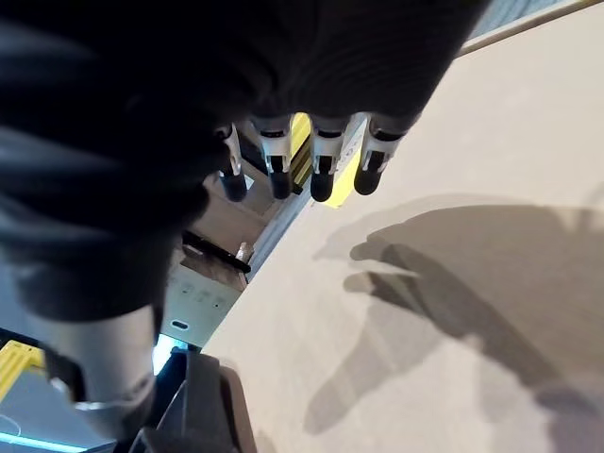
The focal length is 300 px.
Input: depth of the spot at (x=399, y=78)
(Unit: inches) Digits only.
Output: 3.2
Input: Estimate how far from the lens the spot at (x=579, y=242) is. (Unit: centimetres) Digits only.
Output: 7.5
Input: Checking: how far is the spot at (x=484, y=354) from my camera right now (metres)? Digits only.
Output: 0.080
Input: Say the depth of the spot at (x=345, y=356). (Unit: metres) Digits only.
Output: 0.117
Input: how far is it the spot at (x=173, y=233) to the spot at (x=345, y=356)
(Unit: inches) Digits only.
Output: 3.4
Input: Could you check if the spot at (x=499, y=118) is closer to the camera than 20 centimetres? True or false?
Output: True
